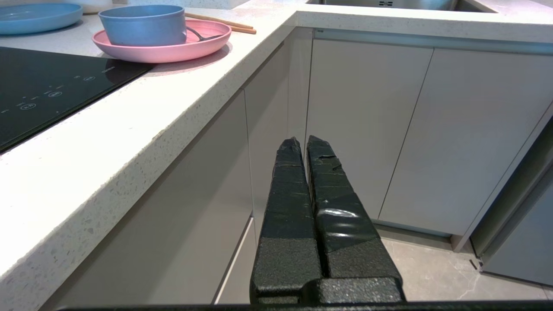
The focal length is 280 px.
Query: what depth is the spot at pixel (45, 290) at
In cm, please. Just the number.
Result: 17.4
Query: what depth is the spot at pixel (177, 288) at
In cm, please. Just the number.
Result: 37.6
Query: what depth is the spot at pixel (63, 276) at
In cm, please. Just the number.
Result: 18.5
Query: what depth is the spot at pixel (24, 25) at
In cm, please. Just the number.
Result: 47.2
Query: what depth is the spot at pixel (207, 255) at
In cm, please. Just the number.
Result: 45.9
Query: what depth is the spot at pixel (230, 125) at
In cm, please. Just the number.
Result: 46.2
